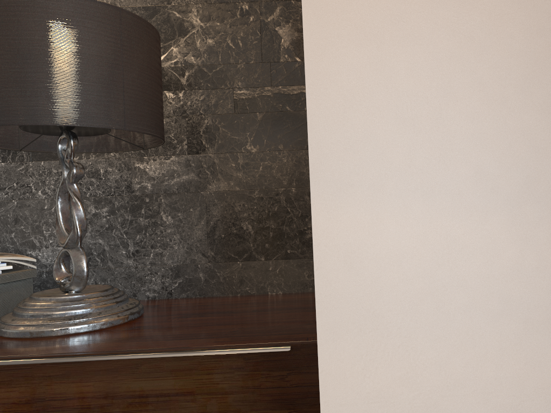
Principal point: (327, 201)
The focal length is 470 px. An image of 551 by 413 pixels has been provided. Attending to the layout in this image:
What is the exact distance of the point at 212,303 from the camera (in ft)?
5.58

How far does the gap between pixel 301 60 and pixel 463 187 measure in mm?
1144

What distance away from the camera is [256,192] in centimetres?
185

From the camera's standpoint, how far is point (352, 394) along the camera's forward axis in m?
0.89

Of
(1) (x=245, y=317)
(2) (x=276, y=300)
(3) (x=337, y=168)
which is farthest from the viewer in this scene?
(2) (x=276, y=300)

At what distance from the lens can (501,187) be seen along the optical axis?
0.92 m

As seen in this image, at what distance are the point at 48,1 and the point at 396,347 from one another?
1.24 meters

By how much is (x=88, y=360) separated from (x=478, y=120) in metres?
1.03

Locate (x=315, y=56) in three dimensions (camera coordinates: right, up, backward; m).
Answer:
(-0.02, 0.27, -0.89)

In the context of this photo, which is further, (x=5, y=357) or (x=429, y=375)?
(x=5, y=357)

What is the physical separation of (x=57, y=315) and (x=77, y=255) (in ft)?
0.66

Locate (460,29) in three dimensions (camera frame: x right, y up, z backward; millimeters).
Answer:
(258, 336, -920)

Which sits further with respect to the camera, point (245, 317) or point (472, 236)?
point (245, 317)

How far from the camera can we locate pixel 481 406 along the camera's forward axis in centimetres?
91

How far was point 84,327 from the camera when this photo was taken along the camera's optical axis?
52.9 inches

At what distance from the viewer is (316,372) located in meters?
1.14

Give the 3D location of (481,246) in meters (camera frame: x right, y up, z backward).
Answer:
(0.30, -0.09, -0.92)

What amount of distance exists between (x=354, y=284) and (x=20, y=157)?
1598 millimetres

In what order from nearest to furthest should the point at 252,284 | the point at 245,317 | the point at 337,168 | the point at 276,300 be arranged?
1. the point at 337,168
2. the point at 245,317
3. the point at 276,300
4. the point at 252,284

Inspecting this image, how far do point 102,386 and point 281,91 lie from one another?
3.91 ft

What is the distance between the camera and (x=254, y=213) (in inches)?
72.8

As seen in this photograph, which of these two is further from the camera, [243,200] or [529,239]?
[243,200]

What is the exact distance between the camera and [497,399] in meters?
0.91
